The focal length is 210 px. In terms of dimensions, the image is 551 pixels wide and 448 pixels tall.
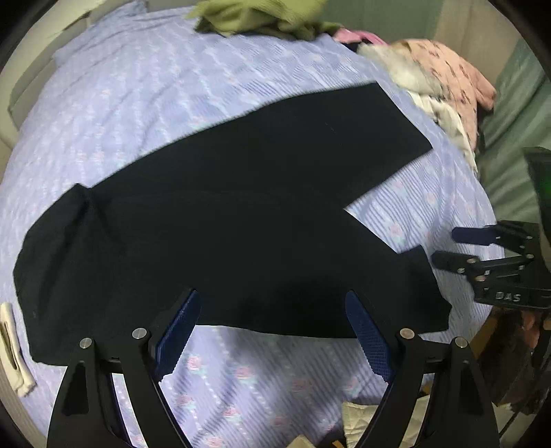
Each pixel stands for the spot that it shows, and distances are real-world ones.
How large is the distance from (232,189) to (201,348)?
0.195m

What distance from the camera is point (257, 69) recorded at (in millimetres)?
328

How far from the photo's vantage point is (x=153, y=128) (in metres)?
0.291

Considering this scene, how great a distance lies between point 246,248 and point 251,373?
0.148 m

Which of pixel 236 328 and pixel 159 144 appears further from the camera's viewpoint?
pixel 159 144

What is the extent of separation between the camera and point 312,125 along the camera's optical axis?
0.283 metres

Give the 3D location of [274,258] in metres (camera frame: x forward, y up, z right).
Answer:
(0.230, -0.027, 0.002)

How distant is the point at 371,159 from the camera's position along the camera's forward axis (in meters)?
0.269

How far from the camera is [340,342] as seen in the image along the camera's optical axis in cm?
21.2

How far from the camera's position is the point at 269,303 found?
0.720ft

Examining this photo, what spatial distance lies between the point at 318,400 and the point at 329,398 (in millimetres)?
13

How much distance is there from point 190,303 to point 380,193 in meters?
0.262

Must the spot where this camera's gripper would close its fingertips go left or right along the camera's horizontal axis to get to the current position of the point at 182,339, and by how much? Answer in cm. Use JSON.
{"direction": "left", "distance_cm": 4.2}

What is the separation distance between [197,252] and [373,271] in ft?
0.672

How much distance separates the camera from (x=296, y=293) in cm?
22.3

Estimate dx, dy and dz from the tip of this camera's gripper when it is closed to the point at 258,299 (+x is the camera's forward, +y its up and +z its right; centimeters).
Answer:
(8.9, -3.5, -1.6)

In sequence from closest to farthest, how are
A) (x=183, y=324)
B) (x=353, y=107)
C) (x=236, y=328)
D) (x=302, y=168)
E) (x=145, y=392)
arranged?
1. (x=145, y=392)
2. (x=183, y=324)
3. (x=236, y=328)
4. (x=302, y=168)
5. (x=353, y=107)

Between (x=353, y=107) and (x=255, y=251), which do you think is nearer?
(x=255, y=251)

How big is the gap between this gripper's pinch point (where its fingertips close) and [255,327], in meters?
0.110

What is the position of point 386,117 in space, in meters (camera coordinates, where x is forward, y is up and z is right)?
(0.297, 0.208, 0.203)

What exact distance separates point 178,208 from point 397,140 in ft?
1.136

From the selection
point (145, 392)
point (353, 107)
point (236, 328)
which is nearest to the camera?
point (145, 392)

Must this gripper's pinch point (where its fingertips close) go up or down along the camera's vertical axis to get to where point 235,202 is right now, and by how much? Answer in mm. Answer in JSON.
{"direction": "up", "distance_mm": 71}

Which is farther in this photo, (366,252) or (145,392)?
(366,252)

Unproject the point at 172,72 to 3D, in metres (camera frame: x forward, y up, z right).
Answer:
(0.341, 0.373, -0.232)

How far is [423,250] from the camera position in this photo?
0.780 feet

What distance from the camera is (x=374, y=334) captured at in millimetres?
75
